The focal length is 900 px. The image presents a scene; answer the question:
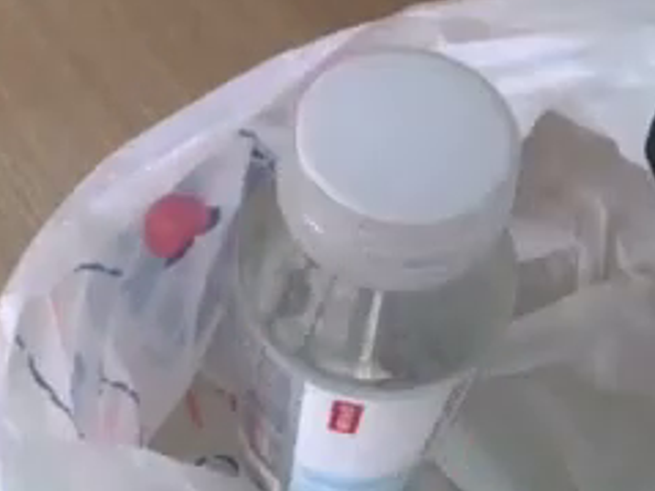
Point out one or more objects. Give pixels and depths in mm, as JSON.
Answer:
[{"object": "white cap", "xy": [404, 141], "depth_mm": 163}]

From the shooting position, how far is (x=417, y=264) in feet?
0.545

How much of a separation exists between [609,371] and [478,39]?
0.129 m

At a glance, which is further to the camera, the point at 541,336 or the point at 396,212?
the point at 541,336

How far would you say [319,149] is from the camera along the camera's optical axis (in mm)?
160

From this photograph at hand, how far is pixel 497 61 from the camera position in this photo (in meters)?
0.273

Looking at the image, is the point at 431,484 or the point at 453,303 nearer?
the point at 453,303

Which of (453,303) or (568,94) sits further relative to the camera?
(568,94)

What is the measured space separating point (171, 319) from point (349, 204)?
159 mm

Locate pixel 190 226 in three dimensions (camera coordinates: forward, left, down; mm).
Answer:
(305, 47, -7)

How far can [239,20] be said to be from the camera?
0.422m

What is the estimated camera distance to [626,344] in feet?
1.084

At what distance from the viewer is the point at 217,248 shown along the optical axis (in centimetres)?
30.9

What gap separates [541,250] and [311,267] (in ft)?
0.658

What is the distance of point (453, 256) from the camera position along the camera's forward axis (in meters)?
0.167

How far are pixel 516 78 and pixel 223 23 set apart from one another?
7.54 inches

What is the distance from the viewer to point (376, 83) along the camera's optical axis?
166mm

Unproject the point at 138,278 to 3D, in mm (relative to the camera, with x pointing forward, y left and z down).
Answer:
(297, 64, 11)
